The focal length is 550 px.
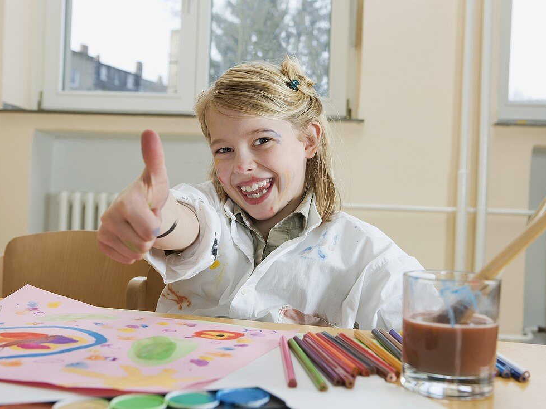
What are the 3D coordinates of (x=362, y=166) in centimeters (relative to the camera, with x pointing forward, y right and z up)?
(203, 33, 14)

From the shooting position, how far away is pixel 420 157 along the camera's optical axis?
2019mm

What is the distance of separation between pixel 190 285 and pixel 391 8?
4.89 ft

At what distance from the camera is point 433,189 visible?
202 cm

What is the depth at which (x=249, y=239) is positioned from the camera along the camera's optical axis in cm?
101

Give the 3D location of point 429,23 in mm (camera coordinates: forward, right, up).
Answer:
(2012, 576, 666)

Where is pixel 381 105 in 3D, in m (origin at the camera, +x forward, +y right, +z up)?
(2.03, 0.40, 0.37)

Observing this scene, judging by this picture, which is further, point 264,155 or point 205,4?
point 205,4

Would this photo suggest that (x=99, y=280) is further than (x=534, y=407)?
Yes

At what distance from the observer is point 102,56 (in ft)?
7.64

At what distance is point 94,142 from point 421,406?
2.12 meters

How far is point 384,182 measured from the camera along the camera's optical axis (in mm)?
2030

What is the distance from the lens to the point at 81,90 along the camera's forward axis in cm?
232

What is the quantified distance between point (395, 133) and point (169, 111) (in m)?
0.92

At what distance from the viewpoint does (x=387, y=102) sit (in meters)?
2.02

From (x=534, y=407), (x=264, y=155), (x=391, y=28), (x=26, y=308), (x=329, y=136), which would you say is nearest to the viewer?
(x=534, y=407)

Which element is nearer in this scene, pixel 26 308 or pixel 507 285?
pixel 26 308

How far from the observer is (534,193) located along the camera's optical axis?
2227 mm

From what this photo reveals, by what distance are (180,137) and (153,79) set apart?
32 centimetres

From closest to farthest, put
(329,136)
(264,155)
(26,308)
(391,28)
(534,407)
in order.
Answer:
(534,407) → (26,308) → (264,155) → (329,136) → (391,28)

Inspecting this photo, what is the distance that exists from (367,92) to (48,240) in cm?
128

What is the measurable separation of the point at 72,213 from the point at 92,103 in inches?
18.6

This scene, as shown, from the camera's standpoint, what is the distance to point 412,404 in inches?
15.9
